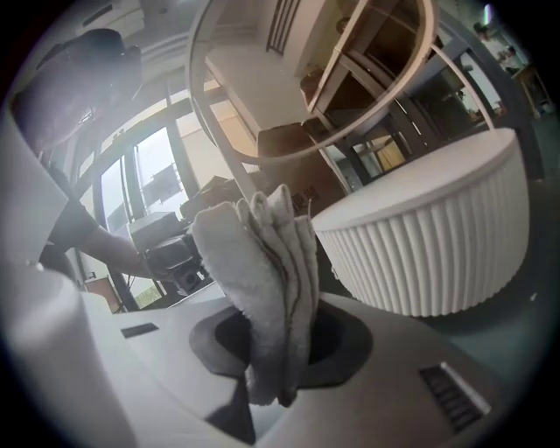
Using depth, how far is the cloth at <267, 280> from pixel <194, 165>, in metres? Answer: about 1.887 metres
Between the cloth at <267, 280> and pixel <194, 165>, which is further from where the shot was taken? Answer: pixel <194, 165>
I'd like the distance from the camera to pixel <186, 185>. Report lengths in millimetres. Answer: about 1348 millimetres
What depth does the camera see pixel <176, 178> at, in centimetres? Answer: about 132.5 centimetres
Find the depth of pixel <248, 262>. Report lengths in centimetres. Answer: about 6.5 centimetres
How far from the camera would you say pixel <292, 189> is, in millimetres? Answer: about 566 millimetres
